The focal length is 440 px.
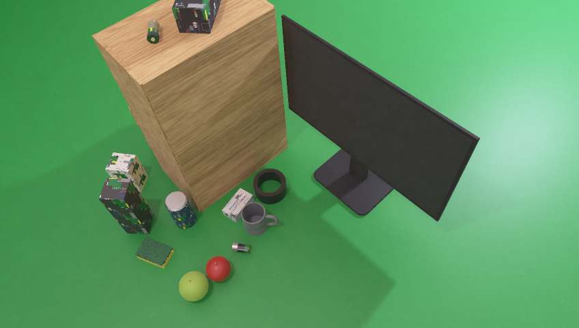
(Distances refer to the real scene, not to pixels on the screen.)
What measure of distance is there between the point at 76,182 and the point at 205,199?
0.464m

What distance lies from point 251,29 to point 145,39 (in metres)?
0.239

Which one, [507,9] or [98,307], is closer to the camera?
[98,307]

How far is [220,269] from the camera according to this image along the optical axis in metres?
1.180

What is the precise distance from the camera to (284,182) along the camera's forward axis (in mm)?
1340

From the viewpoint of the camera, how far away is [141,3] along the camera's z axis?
6.482 feet

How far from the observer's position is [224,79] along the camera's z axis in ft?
3.462

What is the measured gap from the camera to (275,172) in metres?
1.363

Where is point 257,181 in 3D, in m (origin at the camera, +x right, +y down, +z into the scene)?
(-0.100, 0.054, 1.348)

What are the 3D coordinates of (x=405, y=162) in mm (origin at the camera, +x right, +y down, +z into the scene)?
(294, -4, 1102)

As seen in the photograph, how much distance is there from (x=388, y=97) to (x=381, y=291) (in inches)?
20.95

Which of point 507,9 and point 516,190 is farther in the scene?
point 507,9

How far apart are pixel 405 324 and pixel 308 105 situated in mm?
661

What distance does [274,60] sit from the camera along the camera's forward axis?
1.140 meters

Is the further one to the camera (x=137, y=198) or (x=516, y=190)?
(x=516, y=190)

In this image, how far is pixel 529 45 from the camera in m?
1.691

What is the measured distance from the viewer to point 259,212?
1.311 meters
